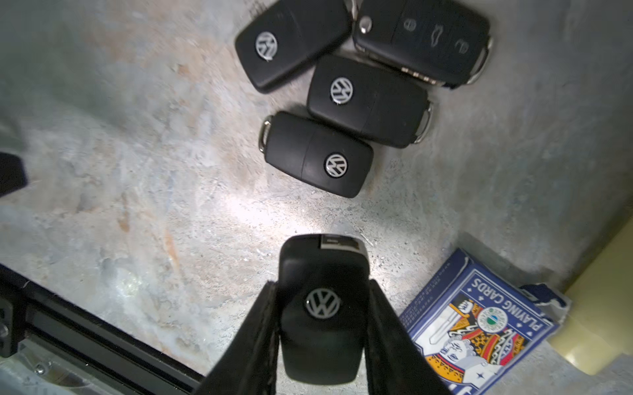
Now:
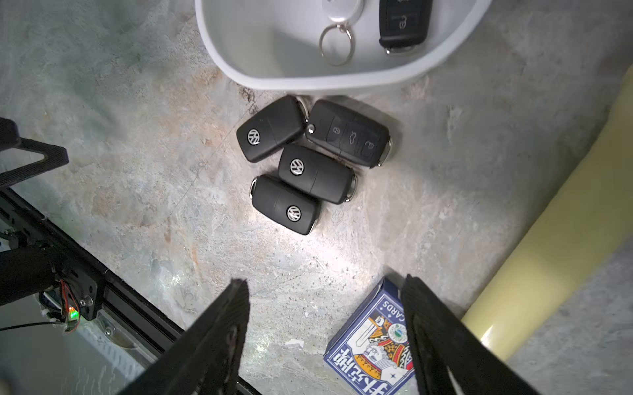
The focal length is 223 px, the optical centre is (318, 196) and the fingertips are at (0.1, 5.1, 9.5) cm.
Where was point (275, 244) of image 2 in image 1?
[297, 218]
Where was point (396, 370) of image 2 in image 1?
[485, 368]
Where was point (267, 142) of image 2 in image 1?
[290, 54]
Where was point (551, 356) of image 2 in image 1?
out of view
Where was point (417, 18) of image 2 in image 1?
out of view
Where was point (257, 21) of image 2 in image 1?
out of view
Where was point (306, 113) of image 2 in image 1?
[352, 3]
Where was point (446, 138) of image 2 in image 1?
[563, 40]
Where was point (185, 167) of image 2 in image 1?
[146, 112]
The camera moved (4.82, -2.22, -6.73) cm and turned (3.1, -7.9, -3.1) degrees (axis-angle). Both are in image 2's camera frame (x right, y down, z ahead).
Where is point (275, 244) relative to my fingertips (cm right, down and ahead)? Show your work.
Same point in image 1: (297, 218)
Lens distortion: small
Without the rotation = (297, 218) rotated by (-3.1, 7.9, 3.1) degrees = (326, 230)
Disparity in x = 326 - 275 = 51 px
Pixels from centre = 326 - 318 = 8 px
Depth = (focal length * move right - pixels from centre * move ahead) / disparity = (223 * 4.82 - 8 * (-6.73)) / 51 = (1074.86 - (-53.84)) / 51 = 1128.7 / 51 = 22.1 cm
Right of the camera ~ -4.3 cm
Down from the camera ~ 4.5 cm
Offset = (right, down, depth) - fingertips = (-4.3, 4.5, 22.1) - (0.1, 5.1, 9.5) = (-4.4, -0.6, 12.6) cm
Between the fingers? no
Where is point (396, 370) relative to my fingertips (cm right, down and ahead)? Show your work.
Same point in image 1: (485, 368)
Lens distortion: small
Without the rotation = (485, 368) rotated by (-3.1, 7.9, 3.1) degrees = (537, 424)
Disparity in x = 537 - 396 = 141 px
Pixels from centre = 537 - 318 = 219 px
Depth = (focal length * move right - pixels from centre * move ahead) / disparity = (223 * 4.82 - 219 * (-6.73)) / 141 = (1074.86 - (-1473.87)) / 141 = 2548.73 / 141 = 18.1 cm
Right of the camera ~ 6.3 cm
Down from the camera ~ 13.3 cm
Offset = (right, down, depth) - fingertips = (6.3, 13.3, 18.1) - (0.1, 5.1, 9.5) = (6.2, 8.2, 8.6) cm
Between the fingers? no
